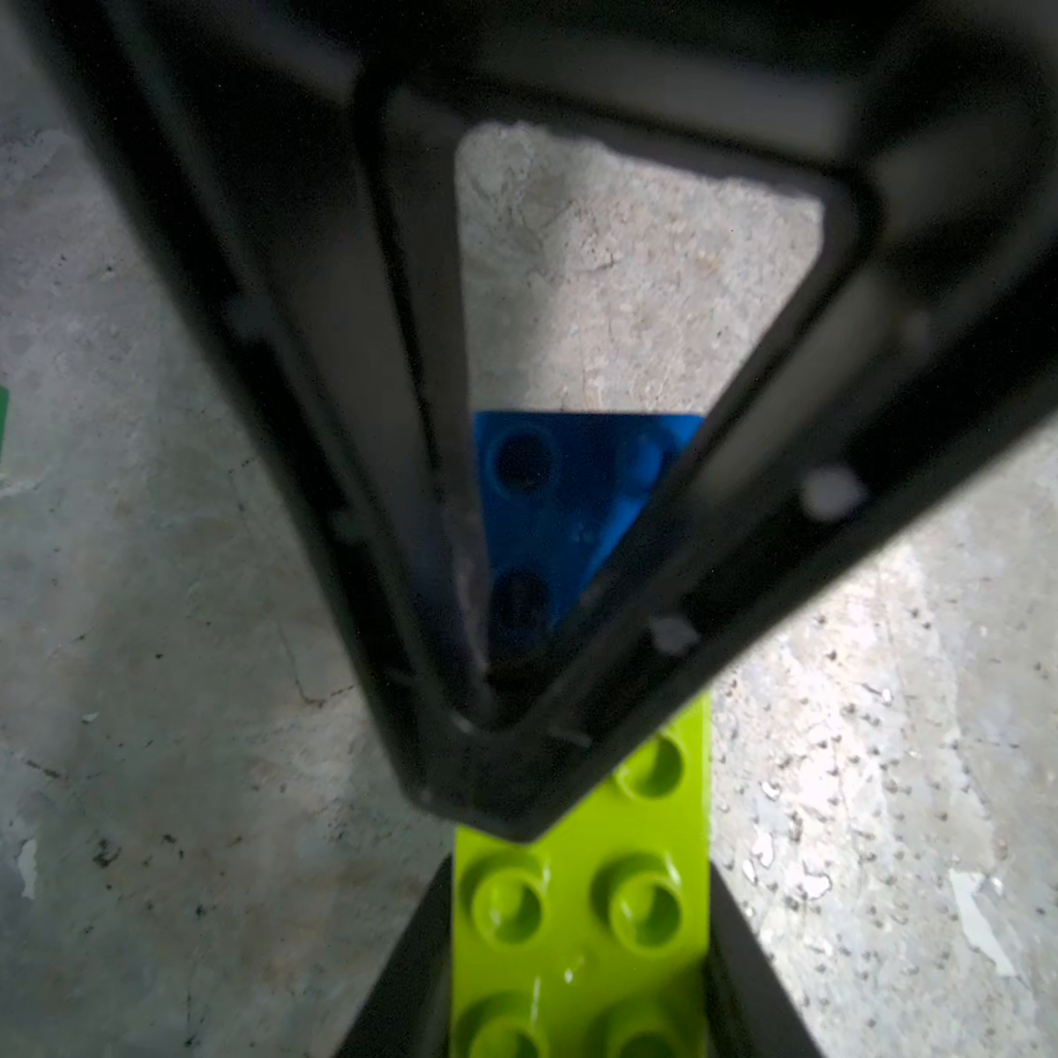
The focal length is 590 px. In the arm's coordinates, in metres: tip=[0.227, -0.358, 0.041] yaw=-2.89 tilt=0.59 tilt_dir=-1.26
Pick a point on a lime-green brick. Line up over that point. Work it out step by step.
Lime-green brick: at (582, 936)
Spot straight below the gripper: (569, 875)
Offset right in the picture ≈ 0.003 m
Offset up in the picture ≈ 0.002 m
Picture right, in the arm's axes = (cos(yaw), sin(yaw)) = (cos(-2.89), sin(-2.89)) = (-0.969, -0.249)
Picture up, in the arm's axes = (-sin(yaw), cos(yaw)) = (0.249, -0.969)
Move = offset right × picture right + offset up × picture up = 0.003 × (-0.969, -0.249) + 0.002 × (0.249, -0.969) = (-0.002, -0.003) m
Target = tip + move = (0.227, -0.358) + (-0.002, -0.003) = (0.225, -0.361) m
Distance to move = √((-0.002)² + (-0.003)²) = 0.004 m
Lined up before the move (within 0.02 m)? 0.004 < 0.02, so yes
